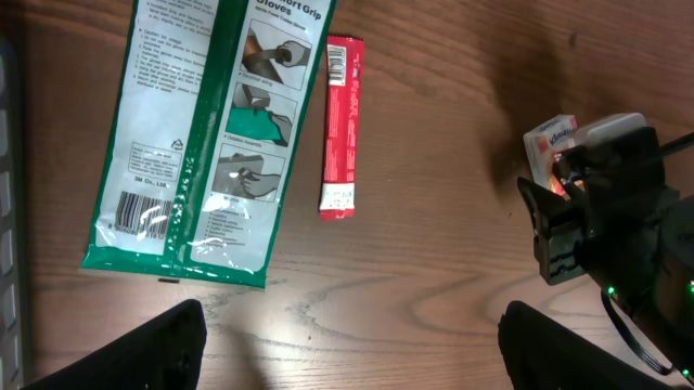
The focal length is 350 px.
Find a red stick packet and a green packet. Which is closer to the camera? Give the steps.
Red stick packet: at (345, 47), depth ≈ 29.3 cm
Green packet: at (220, 66), depth ≈ 26.0 cm
Comparison: 26.0 < 29.3
Closer to the camera: green packet
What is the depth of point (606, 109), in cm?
39.9
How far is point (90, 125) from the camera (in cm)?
25.6
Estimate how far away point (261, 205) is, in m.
0.291
